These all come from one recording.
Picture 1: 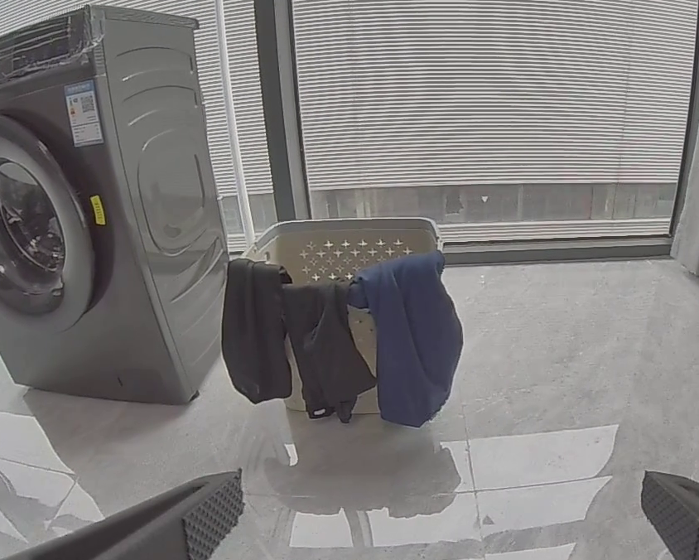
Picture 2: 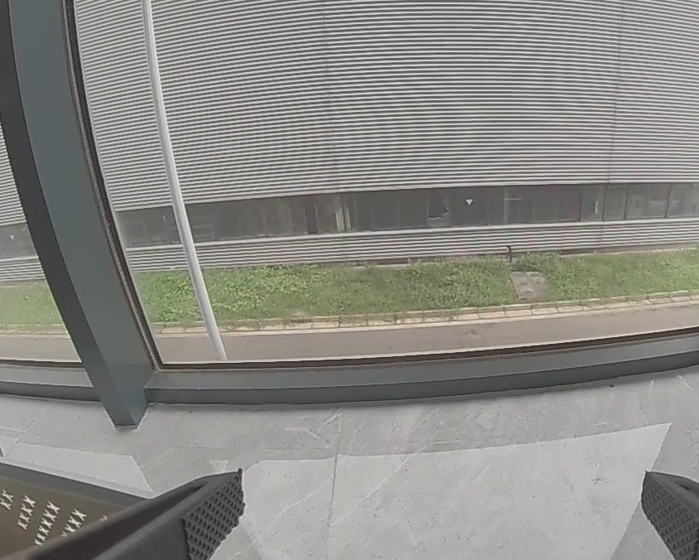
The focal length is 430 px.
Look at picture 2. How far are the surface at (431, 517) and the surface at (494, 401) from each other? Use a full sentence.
The estimated distance from the surface at (494, 401) to the surface at (431, 517) is 31cm.

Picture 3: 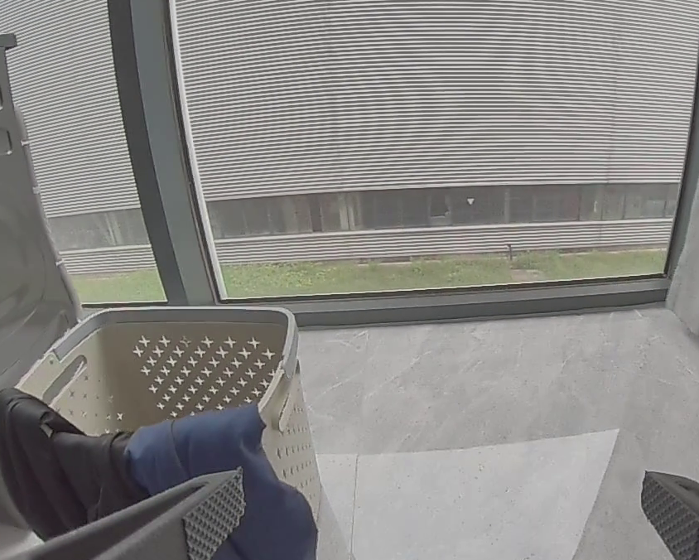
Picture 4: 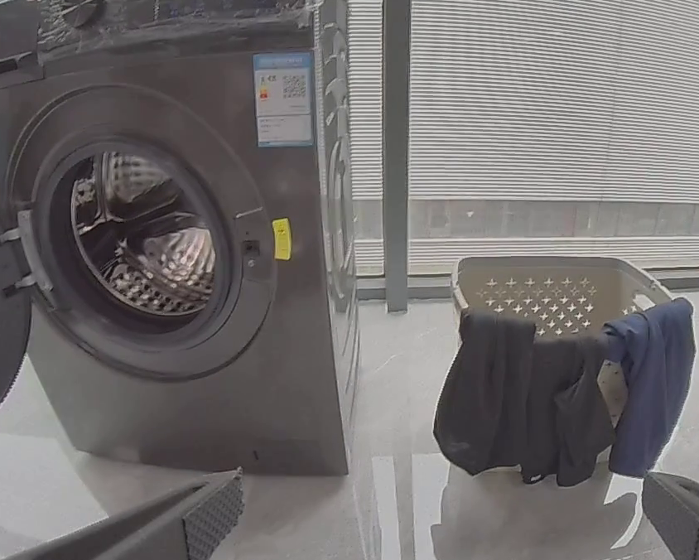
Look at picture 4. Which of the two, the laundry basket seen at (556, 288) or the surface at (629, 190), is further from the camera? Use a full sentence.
Checking the laundry basket seen at (556, 288) against the surface at (629, 190), the farther from the camera turns out to be the surface at (629, 190).

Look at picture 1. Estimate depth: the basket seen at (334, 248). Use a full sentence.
The range from the camera to the basket seen at (334, 248) is 99cm.

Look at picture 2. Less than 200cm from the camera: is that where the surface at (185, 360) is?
Yes

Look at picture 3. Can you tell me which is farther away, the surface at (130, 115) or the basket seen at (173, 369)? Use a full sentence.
Between the surface at (130, 115) and the basket seen at (173, 369), the greater distance from the camera belongs to the surface at (130, 115).

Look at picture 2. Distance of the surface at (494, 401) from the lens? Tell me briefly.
Measured from the camera, the surface at (494, 401) is 87cm away.

